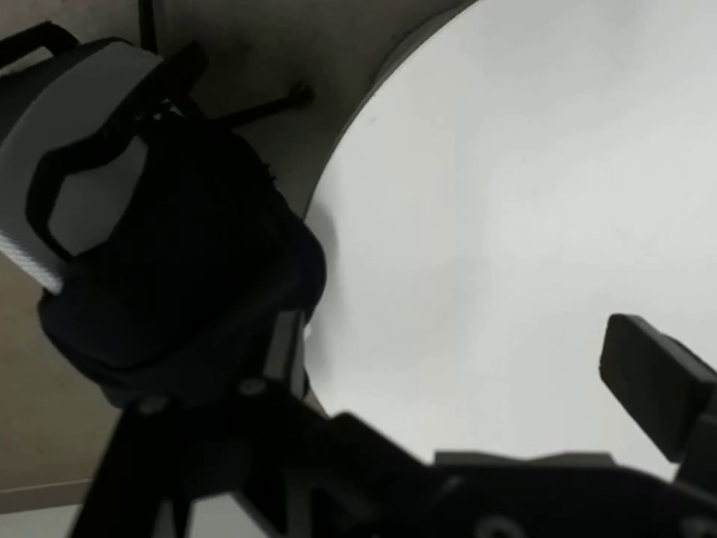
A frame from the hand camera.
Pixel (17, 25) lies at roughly 48 in from the camera.
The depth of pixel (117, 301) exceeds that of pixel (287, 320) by 8 in.
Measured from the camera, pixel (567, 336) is 30 in away.
